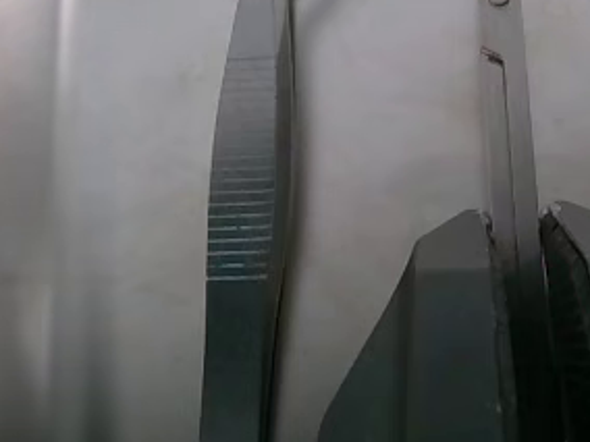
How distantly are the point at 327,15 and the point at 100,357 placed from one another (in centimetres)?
5.7

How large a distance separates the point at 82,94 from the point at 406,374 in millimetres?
78

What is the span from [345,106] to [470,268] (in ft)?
0.14

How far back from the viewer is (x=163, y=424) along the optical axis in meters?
0.10

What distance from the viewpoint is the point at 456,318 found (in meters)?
0.07

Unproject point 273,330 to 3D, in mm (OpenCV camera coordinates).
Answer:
(-2, 13, 102)

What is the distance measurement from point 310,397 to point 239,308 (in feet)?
0.05

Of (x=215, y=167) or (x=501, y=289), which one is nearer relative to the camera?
(x=501, y=289)

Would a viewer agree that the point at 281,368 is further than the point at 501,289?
Yes

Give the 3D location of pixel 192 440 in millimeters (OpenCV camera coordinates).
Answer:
(-11, 26, 102)

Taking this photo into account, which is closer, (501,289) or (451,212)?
(501,289)

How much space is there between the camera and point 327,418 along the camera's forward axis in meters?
0.07

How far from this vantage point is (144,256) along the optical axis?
0.11 m

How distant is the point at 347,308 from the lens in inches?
3.99

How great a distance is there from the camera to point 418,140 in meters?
0.11

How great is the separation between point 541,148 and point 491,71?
0.01 m

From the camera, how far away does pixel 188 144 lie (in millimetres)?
121

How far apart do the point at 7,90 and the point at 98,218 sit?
23mm

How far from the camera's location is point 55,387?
0.354ft

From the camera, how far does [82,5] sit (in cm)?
13.5

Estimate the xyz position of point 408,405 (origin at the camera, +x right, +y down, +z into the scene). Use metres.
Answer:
(0.009, 0.015, 0.066)
